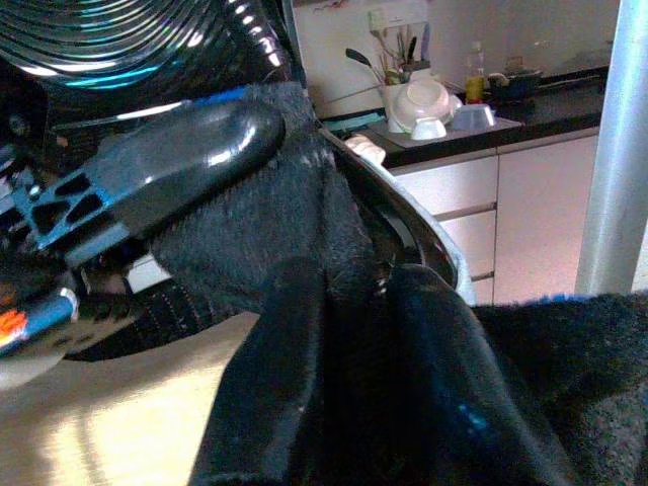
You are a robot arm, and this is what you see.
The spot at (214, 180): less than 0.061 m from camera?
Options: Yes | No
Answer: No
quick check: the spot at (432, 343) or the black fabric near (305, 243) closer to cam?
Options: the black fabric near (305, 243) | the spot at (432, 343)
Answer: the spot at (432, 343)
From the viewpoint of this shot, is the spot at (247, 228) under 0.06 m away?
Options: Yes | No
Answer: No
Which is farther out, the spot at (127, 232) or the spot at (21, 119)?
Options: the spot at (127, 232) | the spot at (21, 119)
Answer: the spot at (21, 119)
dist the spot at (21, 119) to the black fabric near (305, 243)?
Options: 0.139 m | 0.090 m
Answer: 0.139 m
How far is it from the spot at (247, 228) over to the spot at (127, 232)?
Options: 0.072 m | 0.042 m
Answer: 0.042 m
